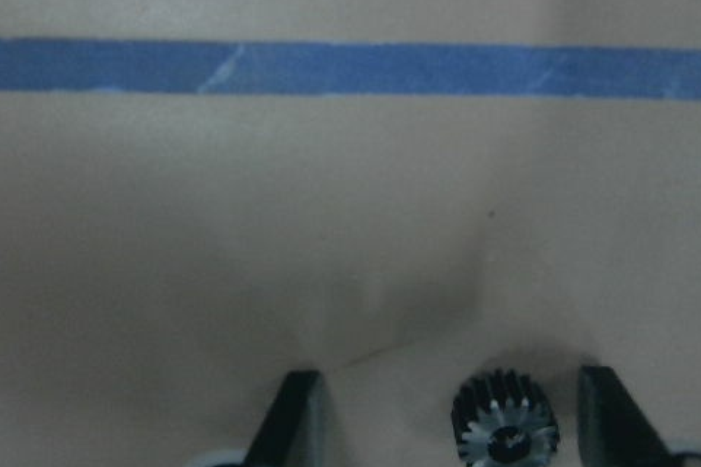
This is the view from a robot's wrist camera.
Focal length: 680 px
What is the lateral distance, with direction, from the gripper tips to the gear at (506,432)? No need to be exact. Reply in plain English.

For the fingers to line up with the gear at (506,432), the hand should shift 1cm right.

